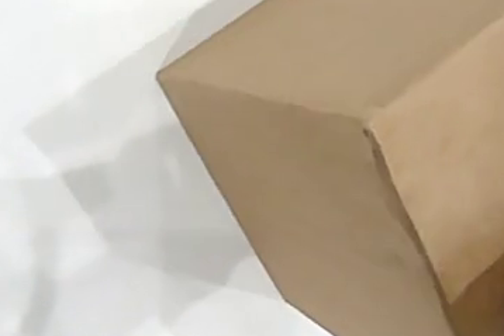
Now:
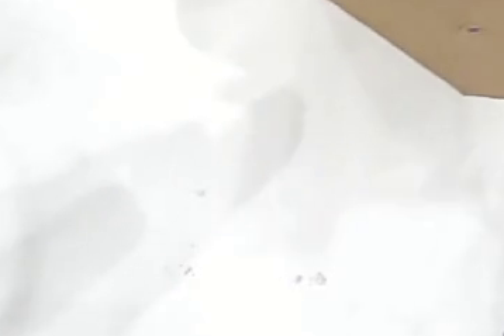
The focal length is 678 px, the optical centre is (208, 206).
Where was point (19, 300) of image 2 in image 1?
out of view
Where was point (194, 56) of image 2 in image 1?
out of view
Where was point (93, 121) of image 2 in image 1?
out of view
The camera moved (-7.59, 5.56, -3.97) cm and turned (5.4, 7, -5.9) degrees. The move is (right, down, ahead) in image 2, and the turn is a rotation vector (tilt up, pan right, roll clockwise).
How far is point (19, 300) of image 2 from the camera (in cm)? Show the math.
In image 1: out of view, so can't triangulate
Estimated depth ≈ 17.1 cm
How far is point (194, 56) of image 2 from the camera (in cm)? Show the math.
In image 1: out of view, so can't triangulate
Estimated depth ≈ 18.1 cm
